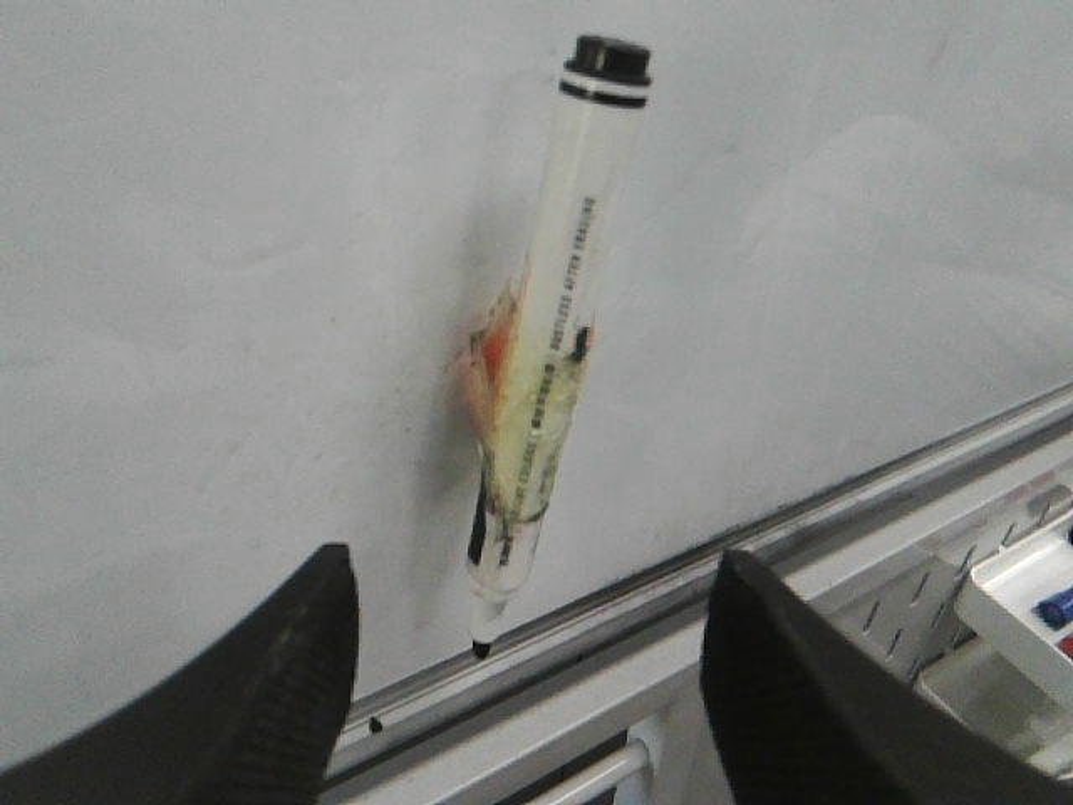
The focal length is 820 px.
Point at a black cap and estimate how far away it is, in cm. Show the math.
Pixel: (601, 57)
Edges: (575, 51), (645, 67)
Span in the image = √((645 − 575)² + (67 − 51)²) = 72 px
Actual span ≈ 1.2 cm
Depth = focal length × actual span ÷ span in the image = 820 × 1.2 ÷ 72 = 13.7 cm
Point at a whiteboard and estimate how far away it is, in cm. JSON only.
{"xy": [265, 202], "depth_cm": 14.0}
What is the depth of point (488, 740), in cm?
26.7
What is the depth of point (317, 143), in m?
0.14
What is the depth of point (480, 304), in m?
0.17
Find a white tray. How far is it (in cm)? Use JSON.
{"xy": [1003, 587], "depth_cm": 47.5}
